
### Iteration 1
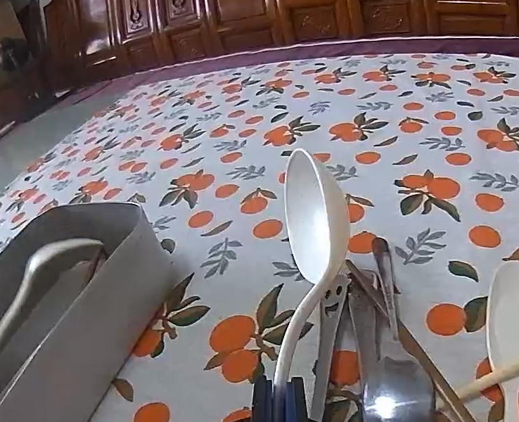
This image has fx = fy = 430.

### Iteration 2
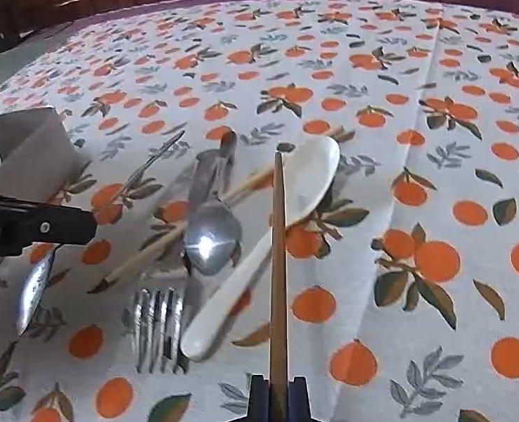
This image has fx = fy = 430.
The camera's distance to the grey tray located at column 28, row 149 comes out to 0.292m.
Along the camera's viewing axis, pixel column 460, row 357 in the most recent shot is 0.166m out.
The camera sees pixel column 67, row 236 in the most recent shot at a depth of 0.212m.
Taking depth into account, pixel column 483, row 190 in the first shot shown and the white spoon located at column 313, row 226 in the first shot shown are 0.162m apart.
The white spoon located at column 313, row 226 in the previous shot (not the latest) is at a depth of 0.188m.
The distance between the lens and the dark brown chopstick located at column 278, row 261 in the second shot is 0.178m.
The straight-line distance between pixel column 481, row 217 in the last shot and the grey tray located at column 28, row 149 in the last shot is 0.312m.
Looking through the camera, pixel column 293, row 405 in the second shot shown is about 0.101m away.
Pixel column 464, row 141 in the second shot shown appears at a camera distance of 0.283m.
